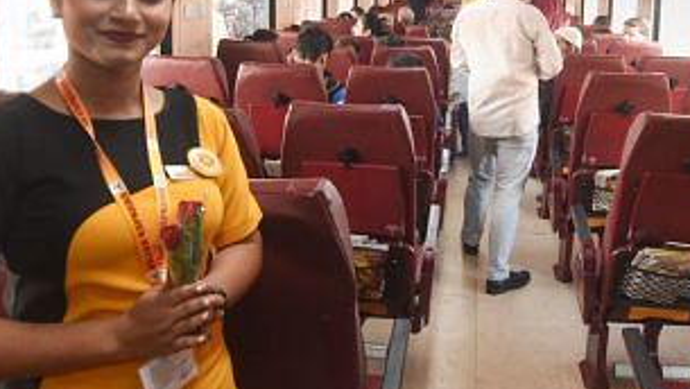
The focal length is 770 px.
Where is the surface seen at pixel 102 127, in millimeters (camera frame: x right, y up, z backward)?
(-419, 122, -1436)

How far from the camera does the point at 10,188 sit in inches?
52.2

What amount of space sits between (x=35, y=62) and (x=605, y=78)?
150 inches

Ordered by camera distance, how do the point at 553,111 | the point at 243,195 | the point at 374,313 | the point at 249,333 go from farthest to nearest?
the point at 553,111 → the point at 374,313 → the point at 249,333 → the point at 243,195

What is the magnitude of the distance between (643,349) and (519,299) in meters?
2.34

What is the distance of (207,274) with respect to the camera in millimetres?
1582

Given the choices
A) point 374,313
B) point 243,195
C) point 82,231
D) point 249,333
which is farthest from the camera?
point 374,313

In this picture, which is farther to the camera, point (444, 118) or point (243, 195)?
point (444, 118)

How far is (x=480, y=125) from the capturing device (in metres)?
4.85

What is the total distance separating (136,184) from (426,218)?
3.21 meters

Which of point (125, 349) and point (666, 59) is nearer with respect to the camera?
point (125, 349)

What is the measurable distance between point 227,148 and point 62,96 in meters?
0.33

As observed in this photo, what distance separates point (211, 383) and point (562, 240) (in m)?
4.04

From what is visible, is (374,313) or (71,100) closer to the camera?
(71,100)

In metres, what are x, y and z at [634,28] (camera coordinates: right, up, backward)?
(3.77, 2.16, -9.55)

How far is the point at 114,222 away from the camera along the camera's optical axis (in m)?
1.37

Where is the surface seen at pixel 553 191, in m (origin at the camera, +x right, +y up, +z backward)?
(1.59, 0.03, -5.73)

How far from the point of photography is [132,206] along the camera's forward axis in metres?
1.39

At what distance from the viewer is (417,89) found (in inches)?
197

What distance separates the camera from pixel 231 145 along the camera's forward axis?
164 cm

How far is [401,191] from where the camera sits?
11.8 ft

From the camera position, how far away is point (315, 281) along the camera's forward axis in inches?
72.8

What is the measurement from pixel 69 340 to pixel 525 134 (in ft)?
12.6
